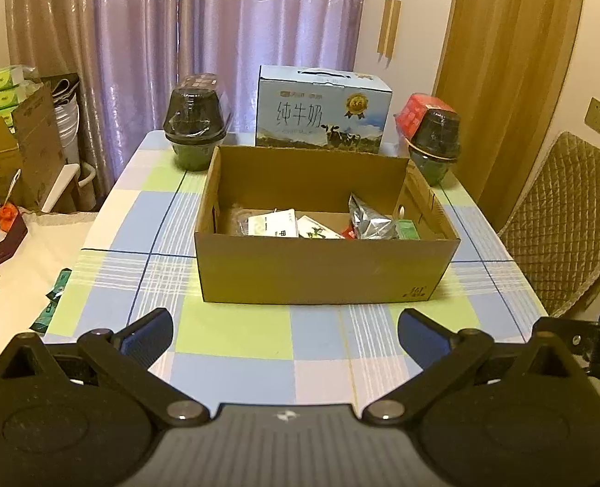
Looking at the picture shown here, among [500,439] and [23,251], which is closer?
[500,439]

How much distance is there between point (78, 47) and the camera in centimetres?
119.1

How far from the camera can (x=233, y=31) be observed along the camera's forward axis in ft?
4.457

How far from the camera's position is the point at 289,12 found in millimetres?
1301

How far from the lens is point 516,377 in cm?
6.5

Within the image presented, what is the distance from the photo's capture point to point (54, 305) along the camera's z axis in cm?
67.8

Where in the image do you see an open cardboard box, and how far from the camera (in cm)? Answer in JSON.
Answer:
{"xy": [325, 267], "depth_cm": 42.4}

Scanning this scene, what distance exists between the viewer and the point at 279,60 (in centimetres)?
144.6

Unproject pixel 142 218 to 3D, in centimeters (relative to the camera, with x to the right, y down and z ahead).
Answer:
(-28.1, -4.3, 57.1)

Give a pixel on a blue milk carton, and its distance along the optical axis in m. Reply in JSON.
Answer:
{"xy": [320, 113], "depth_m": 0.669}

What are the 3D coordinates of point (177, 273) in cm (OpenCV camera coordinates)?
(-18.3, 4.6, 49.3)

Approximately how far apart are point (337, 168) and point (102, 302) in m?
0.429

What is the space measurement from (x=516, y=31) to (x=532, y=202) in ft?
1.817

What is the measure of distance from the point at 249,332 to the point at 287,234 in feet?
0.486

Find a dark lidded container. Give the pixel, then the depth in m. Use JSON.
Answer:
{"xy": [194, 129], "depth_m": 0.613}

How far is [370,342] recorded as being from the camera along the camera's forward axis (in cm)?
44.3

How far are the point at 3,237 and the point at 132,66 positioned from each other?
1047 millimetres

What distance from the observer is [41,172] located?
102.6cm

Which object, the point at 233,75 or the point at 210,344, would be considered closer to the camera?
the point at 210,344

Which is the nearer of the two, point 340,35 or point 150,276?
point 150,276
